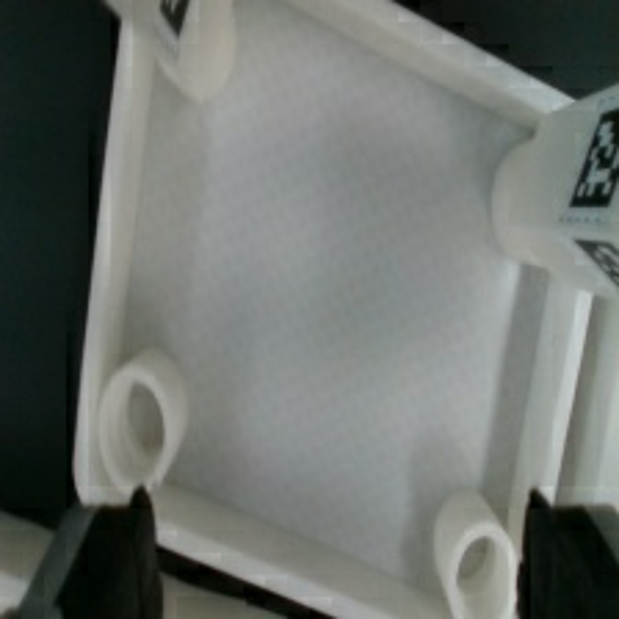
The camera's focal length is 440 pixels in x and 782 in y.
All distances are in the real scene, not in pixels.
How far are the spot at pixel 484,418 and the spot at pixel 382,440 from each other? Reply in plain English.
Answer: The distance from the spot at pixel 484,418 to the spot at pixel 382,440 is 5.1 cm.
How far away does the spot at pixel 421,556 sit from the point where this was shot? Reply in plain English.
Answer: Relative to the camera, the spot at pixel 421,556 sits at a depth of 21.9 cm.
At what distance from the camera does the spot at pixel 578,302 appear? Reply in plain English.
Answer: The scene depth at the spot at pixel 578,302 is 20.4 cm.
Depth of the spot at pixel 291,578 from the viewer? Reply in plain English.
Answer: Along the camera's viewing axis, the spot at pixel 291,578 is 20.9 cm out.
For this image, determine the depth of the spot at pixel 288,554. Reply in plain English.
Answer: The spot at pixel 288,554 appears at a camera distance of 21.3 cm.
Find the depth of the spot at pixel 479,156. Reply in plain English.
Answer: The depth of the spot at pixel 479,156 is 20.8 cm.
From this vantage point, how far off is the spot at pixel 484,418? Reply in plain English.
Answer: The z-distance from the camera to the spot at pixel 484,418 is 21.6 cm.
